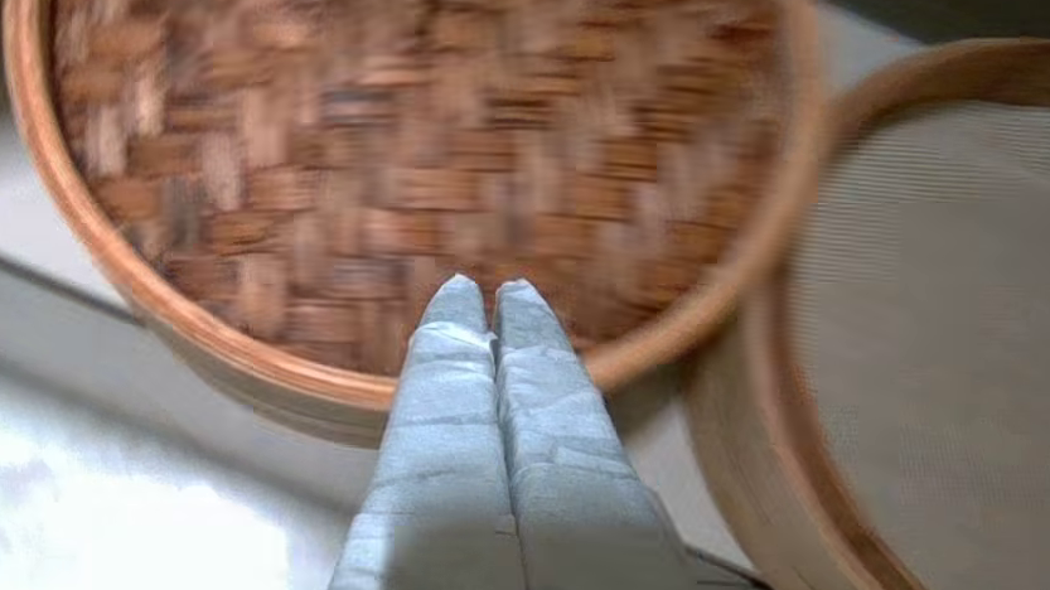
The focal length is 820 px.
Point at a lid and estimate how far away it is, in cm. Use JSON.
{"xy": [415, 107], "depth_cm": 27.7}
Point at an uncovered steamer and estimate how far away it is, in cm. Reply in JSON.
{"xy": [993, 361], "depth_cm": 33.1}
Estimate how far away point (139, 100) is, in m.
0.274
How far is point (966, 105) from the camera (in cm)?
34.8
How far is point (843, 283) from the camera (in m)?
0.330
